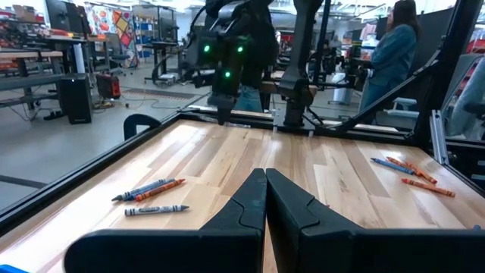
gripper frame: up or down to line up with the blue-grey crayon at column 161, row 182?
down
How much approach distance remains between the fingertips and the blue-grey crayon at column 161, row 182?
28.8cm
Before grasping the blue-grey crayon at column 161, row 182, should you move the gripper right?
no
